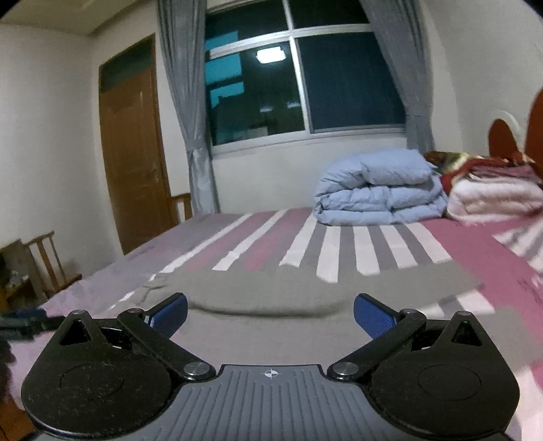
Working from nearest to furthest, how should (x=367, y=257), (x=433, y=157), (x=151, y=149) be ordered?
(x=367, y=257)
(x=433, y=157)
(x=151, y=149)

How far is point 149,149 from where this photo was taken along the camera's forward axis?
6.392ft

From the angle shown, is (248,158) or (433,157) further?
(248,158)

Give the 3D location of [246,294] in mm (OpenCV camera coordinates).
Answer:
(-54, 120, 500)

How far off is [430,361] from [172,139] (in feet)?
7.306

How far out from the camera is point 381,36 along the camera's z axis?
129.1 centimetres

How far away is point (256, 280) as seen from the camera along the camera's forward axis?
0.552 meters

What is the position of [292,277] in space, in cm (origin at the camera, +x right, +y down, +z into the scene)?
(4.0, 8.9, 52.3)

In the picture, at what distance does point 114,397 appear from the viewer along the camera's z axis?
0.038 metres

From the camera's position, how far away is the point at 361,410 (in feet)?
0.136

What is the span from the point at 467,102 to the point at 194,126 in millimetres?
2065

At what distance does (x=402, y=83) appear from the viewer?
1.382 meters

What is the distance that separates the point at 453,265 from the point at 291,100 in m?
1.698

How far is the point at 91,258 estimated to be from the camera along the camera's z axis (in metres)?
2.014

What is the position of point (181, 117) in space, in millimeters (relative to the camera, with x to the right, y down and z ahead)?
(-732, -935, 1747)

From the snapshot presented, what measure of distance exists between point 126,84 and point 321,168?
6.680 ft

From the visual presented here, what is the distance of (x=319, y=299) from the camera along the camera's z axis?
44.9cm

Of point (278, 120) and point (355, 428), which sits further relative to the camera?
point (278, 120)

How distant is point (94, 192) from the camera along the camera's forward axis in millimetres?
2086

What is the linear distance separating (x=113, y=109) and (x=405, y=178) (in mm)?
2563

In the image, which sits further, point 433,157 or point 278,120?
point 278,120

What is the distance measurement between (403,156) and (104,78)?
289.0 cm

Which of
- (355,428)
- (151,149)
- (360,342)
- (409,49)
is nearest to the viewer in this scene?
(355,428)
